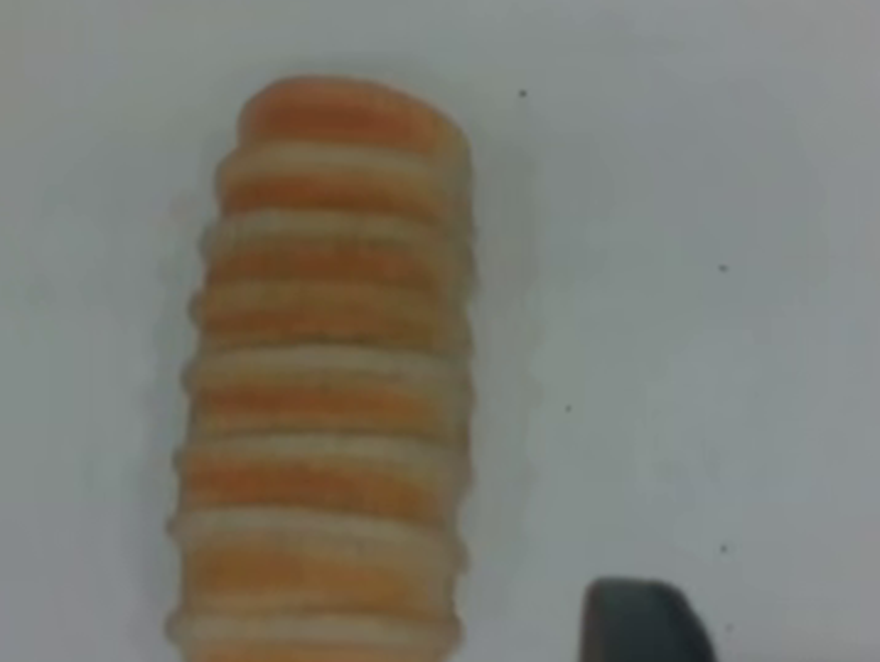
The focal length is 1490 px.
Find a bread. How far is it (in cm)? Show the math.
Location: (323, 458)
Endpoints: (191, 399), (469, 412)
Size in the image = sqrt((469 - 191)^2 + (412 - 399)^2) = 278 px
Physical size: about 6.0 cm
Depth = focal length * physical size / size in the image = 1490 * 6.0 / 278 = 32.2 cm
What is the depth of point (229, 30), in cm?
38.5
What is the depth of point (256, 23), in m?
0.39
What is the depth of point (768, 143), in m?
0.36
